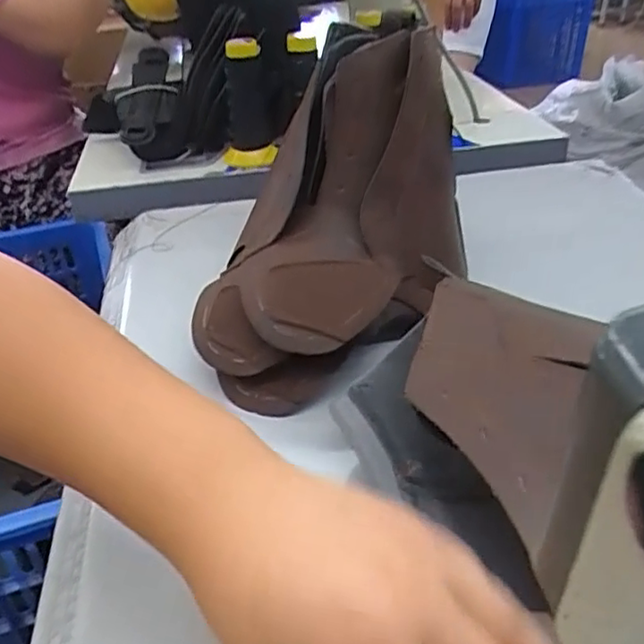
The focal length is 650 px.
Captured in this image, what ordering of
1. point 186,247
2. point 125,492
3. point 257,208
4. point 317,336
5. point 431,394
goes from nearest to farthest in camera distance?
point 125,492 → point 431,394 → point 317,336 → point 186,247 → point 257,208

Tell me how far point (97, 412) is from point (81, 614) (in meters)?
0.115

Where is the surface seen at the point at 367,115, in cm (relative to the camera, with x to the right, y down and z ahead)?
(3.3, -14.9, 46.5)

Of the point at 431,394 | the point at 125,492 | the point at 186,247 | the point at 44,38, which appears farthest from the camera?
the point at 44,38

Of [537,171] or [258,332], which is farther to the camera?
[537,171]

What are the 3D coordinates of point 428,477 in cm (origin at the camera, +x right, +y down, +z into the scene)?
(5.3, 7.8, 32.2)

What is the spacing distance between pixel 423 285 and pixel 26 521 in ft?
1.238

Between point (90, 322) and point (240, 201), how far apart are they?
365mm

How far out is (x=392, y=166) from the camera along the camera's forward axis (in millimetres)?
404

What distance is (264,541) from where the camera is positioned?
22.7 cm

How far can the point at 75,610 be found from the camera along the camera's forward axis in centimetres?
31.0

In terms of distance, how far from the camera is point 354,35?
1.604 ft

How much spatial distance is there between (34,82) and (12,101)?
0.280 ft

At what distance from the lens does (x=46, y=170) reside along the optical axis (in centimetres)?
105.7

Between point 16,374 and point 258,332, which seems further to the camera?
point 258,332

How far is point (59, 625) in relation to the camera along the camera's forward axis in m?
0.308

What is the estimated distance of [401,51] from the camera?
0.452 meters

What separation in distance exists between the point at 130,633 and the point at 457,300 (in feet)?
0.748

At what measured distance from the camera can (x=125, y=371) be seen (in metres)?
0.271

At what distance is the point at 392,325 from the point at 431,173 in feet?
0.345

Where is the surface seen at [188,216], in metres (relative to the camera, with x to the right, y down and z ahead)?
(-0.127, -0.101, 0.613)

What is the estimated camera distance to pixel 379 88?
0.448 meters
